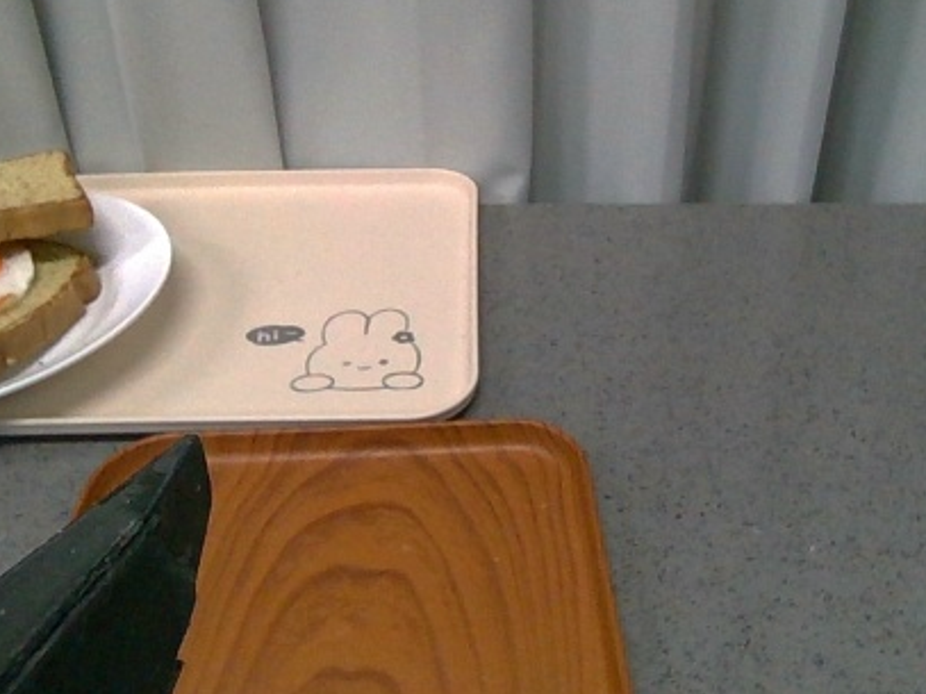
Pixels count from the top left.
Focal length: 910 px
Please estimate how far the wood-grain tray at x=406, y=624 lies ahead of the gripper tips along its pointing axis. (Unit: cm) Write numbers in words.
Fifteen centimetres.
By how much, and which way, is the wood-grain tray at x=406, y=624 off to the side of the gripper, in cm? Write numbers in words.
Four centimetres to the left.
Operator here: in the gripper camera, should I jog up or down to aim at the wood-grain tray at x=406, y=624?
Down.
